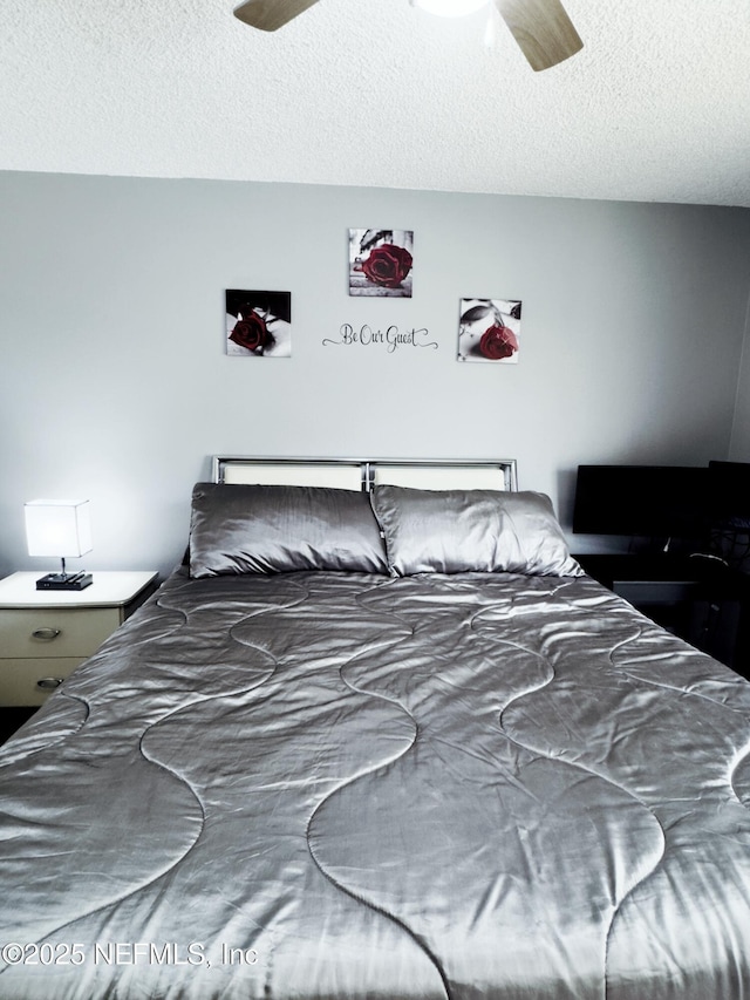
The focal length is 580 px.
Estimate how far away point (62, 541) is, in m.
2.418
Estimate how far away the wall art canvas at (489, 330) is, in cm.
276.0
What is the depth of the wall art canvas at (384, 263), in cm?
267.2
